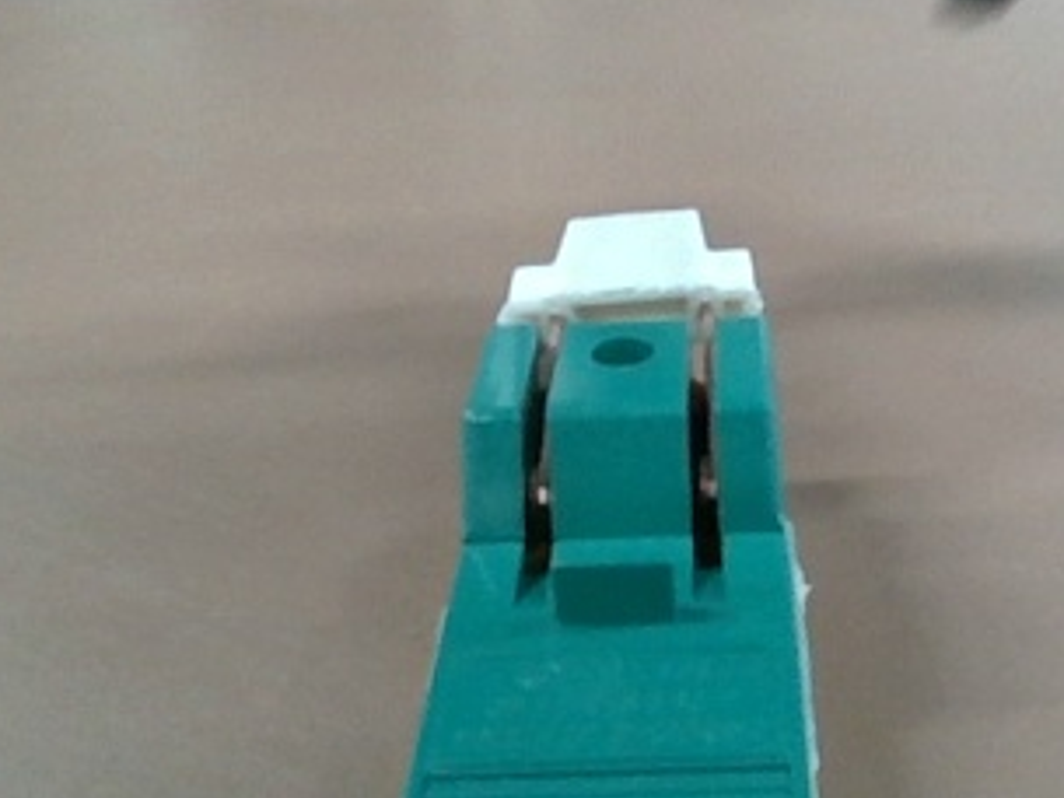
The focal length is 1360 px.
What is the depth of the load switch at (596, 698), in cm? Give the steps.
True size: about 4.3 cm
Edges: (426, 709), (810, 685)
Apparent size = sqrt((810 - 426)^2 + (709 - 685)^2) = 385 px
Depth = focal length * true size / apparent size = 1360 * 4.3 / 385 = 15.2 cm
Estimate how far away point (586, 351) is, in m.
0.19
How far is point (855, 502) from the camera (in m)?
0.24
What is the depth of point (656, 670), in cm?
15.6
